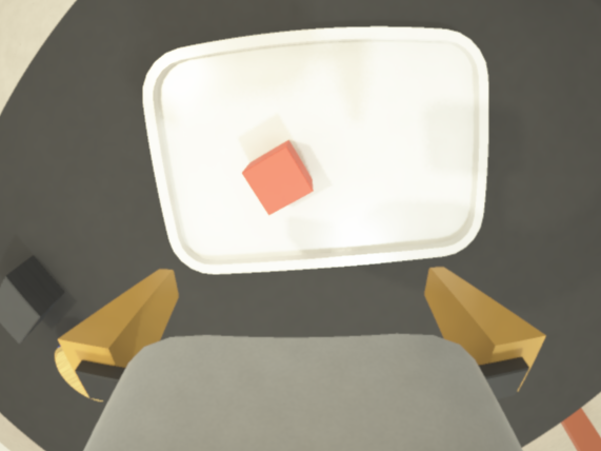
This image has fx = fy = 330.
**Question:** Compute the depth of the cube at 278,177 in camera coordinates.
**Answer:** 20.0 cm.

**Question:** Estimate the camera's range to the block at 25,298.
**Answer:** 23.3 cm.

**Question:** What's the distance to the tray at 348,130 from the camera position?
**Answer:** 22.0 cm.

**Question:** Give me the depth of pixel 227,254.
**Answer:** 25.6 cm.

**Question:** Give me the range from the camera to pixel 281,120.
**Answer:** 21.8 cm.

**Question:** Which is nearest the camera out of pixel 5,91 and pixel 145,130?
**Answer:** Pixel 145,130.

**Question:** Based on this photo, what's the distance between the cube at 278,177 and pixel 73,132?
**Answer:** 18.0 cm.

